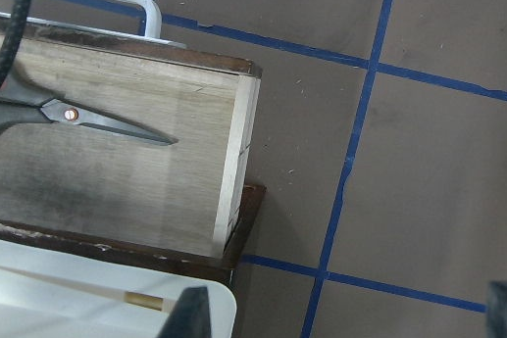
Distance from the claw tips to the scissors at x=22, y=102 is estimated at 29.3 centimeters.
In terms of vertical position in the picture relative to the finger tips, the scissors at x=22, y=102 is further up.
